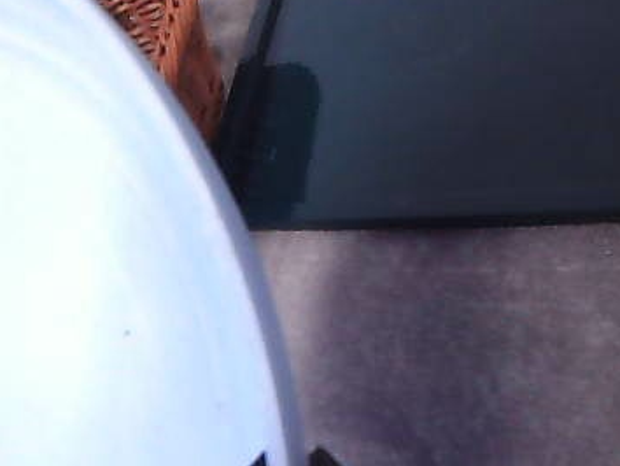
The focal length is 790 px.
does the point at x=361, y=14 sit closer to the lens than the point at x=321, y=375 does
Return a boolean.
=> False
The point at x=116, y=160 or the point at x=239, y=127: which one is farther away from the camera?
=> The point at x=239, y=127.
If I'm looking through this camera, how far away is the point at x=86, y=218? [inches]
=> 5.7 in.
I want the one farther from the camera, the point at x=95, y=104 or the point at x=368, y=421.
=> The point at x=368, y=421.
